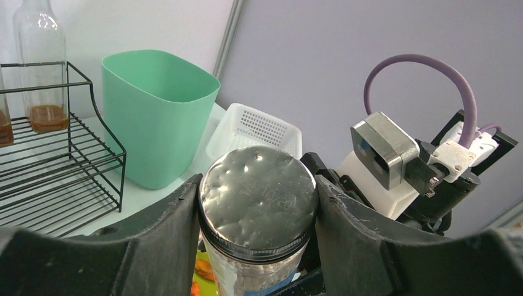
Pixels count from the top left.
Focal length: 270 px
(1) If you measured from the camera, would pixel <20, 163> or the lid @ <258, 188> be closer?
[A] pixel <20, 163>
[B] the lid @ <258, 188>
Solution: B
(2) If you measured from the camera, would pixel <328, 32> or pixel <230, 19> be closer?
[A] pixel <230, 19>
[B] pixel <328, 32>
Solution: B
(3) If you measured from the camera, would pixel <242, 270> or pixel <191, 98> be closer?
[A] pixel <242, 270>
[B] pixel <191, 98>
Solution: A
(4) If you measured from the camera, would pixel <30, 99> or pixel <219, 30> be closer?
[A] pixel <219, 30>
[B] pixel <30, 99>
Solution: B
